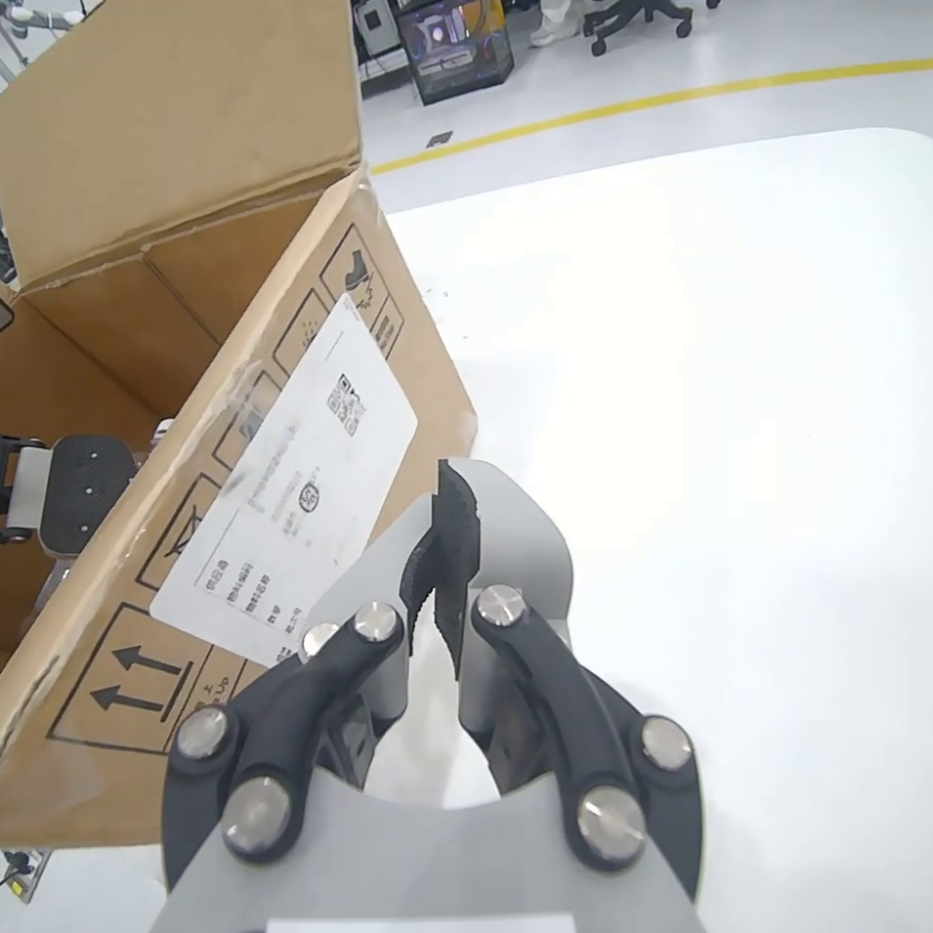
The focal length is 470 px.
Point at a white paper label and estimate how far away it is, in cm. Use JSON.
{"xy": [295, 510], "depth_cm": 16.4}
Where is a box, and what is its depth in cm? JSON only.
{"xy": [178, 280], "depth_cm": 25.8}
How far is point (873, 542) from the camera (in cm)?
19.1
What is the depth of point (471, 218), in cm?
44.1
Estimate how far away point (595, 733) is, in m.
0.065
